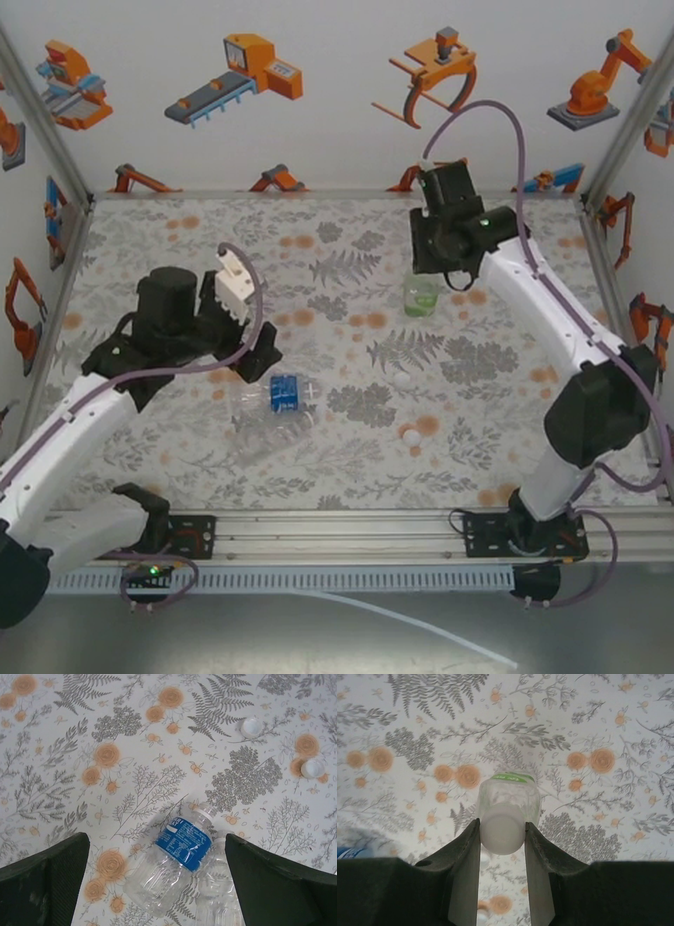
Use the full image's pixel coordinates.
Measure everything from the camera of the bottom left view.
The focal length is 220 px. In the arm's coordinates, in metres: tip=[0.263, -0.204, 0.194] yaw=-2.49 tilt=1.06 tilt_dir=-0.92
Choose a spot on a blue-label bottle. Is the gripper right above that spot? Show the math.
Blue-label bottle: at (182, 846)
Going straight down, the gripper lands at: (157, 845)
Gap right in the image ≈ 0.031 m
Gap up in the image ≈ -0.002 m
Image right, in the arm's axes = (cos(yaw), sin(yaw)) = (cos(-2.49), sin(-2.49)) = (-0.795, -0.606)
Image up, in the arm's axes = (-sin(yaw), cos(yaw)) = (0.606, -0.795)
Move = gap right × image right + gap up × image up = 0.031 × (-0.795, -0.606) + (-0.002) × (0.606, -0.795) = (-0.026, -0.017) m
Goal = tip + move = (0.263, -0.204) + (-0.026, -0.017) = (0.237, -0.221) m
Distance to move = √((-0.026)² + (-0.017)²) = 0.031 m
Lined up (within 0.02 m)? 0.031 ≥ 0.02, so no
